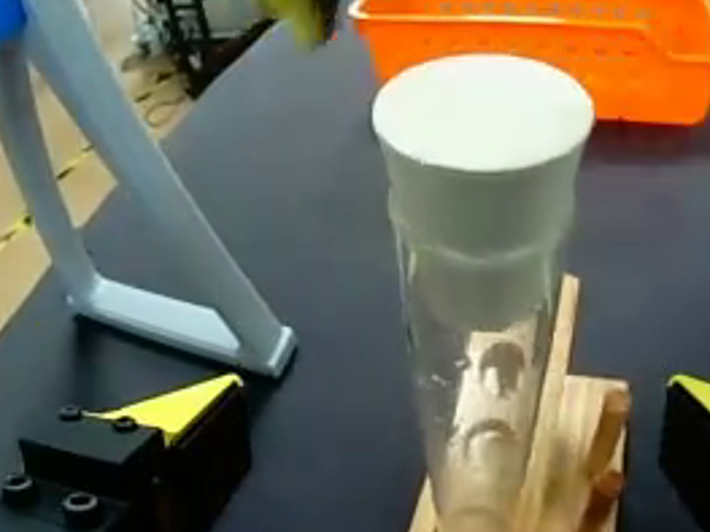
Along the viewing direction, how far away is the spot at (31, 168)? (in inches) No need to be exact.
10 in
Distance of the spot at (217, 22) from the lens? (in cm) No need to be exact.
236 cm
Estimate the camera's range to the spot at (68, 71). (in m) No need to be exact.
0.19 m
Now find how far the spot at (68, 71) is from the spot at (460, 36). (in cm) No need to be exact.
28 cm
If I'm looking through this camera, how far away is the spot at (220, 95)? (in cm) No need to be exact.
53 cm
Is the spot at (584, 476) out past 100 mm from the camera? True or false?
true
